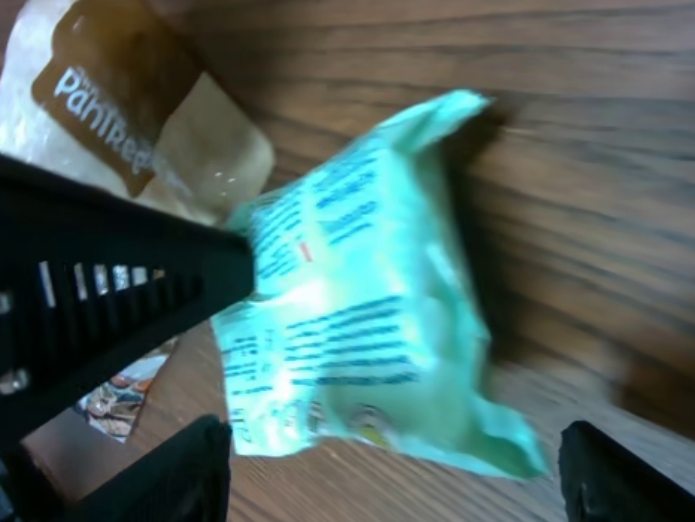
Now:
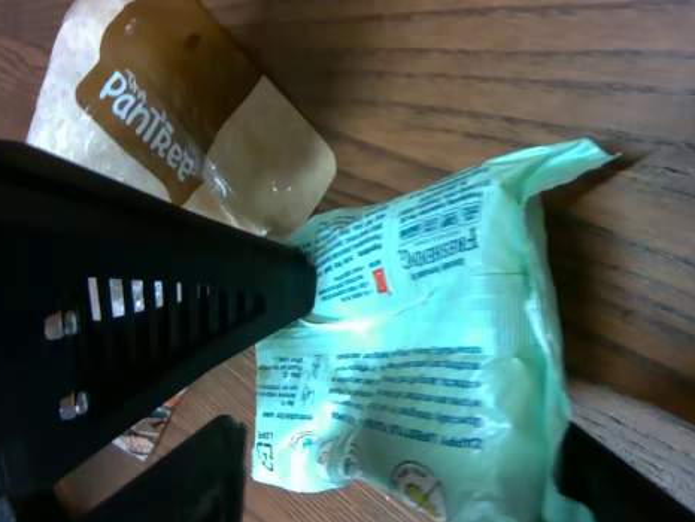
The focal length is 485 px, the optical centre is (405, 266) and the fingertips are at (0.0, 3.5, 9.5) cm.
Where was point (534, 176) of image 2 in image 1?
[421, 133]
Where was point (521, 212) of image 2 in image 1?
[412, 168]
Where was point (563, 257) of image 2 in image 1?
[471, 216]
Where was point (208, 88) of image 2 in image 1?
[153, 83]
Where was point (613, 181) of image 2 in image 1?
[496, 137]
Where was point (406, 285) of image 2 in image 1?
[327, 252]
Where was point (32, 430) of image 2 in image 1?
out of view
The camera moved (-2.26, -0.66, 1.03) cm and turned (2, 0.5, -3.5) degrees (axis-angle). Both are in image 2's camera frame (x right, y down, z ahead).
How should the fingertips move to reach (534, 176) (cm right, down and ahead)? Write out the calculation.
In image 1: (421, 133)
Lens distortion: small
Corrected for the turn = (421, 133) rotated by (-2, -0.5, 3.5) degrees = (424, 152)
Parallax in x = 424 - 534 = -110 px
Pixels from centre = 424 - 405 = 19 px
Depth = (focal length × move right - pixels from centre × move ahead) / parallax = (485 × (-2.26) - 19 × 1.03) / (-110) = (-1096.1 - 19.57) / (-110) = -1115.67 / (-110) = 10.1 cm
Right of the camera = (x - centre x) × depth / focal length = (534 - 405) × 10.1 / 485 = 2.7 cm
Down from the camera = (y - centre y) × depth / focal length = (176 - 266) × 10.1 / 485 = -1.9 cm
From the fingertips = (right, down, depth) - fingertips = (2.7, -1.9, 10.1) - (0.0, 3.5, 9.5) = (2.7, -5.4, 0.6) cm
If I closed now, would that point be between the fingertips? no
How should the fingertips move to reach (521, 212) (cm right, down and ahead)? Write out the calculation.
In image 1: (412, 168)
Lens distortion: small
Corrected for the turn = (412, 168) rotated by (-2, -0.5, 3.5) degrees = (413, 186)
Parallax in x = 413 - 521 = -108 px
Pixels from centre = 413 - 405 = 8 px
Depth = (focal length × move right - pixels from centre × move ahead) / parallax = (485 × (-2.26) - 8 × 1.03) / (-108) = (-1096.1 - 8.24) / (-108) = -1104.34 / (-108) = 10.2 cm
Right of the camera = (x - centre x) × depth / focal length = (521 - 405) × 10.2 / 485 = 2.4 cm
Down from the camera = (y - centre y) × depth / focal length = (212 - 266) × 10.2 / 485 = -1.1 cm
From the fingertips = (right, down, depth) - fingertips = (2.4, -1.1, 10.2) - (0.0, 3.5, 9.5) = (2.4, -4.6, 0.7) cm
If I closed now, would that point be between the fingertips? no
